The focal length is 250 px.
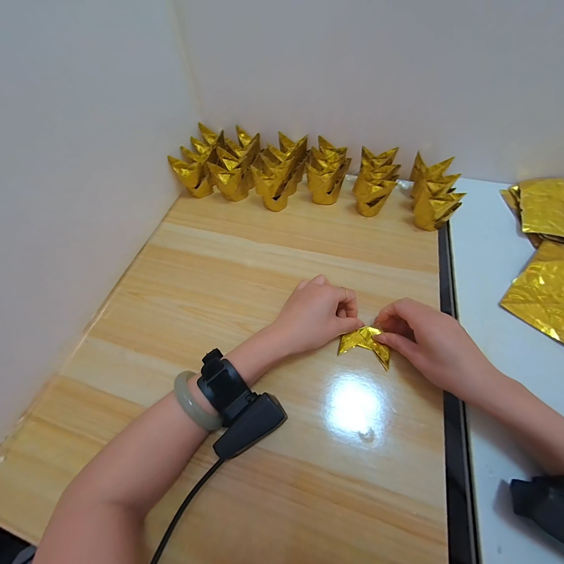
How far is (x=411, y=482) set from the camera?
24.1cm

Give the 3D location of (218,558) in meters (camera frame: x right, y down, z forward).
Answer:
(-0.056, 0.243, 0.219)

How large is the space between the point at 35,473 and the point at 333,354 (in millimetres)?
339

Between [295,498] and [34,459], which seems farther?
[34,459]

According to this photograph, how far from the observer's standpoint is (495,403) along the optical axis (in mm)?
218

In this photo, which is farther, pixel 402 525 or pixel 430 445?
pixel 430 445

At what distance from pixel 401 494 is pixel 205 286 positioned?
0.323m

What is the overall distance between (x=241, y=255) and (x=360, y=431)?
279 mm

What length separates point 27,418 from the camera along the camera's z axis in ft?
0.920

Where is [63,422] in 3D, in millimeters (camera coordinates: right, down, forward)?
(-244, 156, 279)

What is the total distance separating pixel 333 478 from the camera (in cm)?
24.5

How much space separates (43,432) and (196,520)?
19.6 cm

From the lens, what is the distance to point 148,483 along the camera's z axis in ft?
0.665

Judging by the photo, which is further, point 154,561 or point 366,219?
point 366,219

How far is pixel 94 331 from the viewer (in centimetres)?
33.9

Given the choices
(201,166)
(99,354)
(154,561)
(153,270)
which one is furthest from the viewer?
(201,166)

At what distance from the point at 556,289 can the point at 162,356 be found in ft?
1.661

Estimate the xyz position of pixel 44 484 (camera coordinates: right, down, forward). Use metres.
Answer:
(-0.241, 0.205, 0.253)

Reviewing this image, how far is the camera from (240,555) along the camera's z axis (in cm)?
22.0

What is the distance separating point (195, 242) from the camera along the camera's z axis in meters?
0.412

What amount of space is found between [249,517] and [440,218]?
447 millimetres

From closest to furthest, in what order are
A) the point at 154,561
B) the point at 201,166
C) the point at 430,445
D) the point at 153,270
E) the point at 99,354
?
the point at 154,561 < the point at 430,445 < the point at 99,354 < the point at 153,270 < the point at 201,166

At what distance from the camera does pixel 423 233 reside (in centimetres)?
39.6
